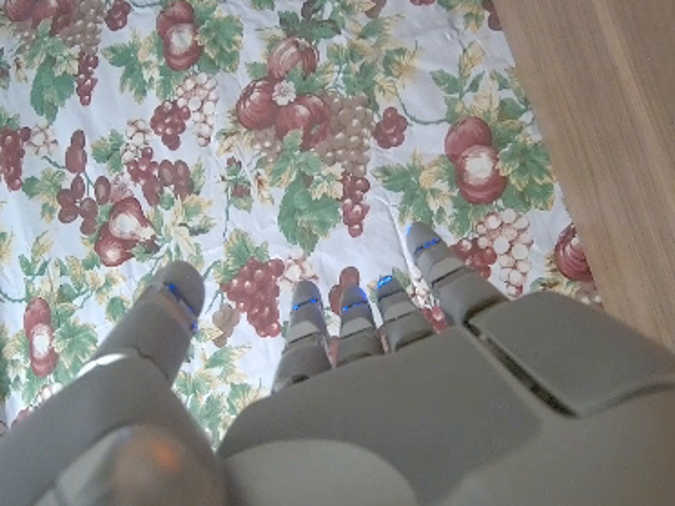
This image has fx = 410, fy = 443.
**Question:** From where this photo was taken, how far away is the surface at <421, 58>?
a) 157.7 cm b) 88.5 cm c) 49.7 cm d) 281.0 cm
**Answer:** c)

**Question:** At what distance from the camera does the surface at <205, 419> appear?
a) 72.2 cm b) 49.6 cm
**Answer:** b)

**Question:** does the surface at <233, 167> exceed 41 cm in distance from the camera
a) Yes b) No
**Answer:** a)

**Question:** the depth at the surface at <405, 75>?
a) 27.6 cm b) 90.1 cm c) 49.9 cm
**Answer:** c)

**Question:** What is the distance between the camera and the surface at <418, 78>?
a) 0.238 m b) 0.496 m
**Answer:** b)

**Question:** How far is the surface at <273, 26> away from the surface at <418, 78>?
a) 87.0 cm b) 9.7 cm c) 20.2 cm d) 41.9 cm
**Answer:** c)

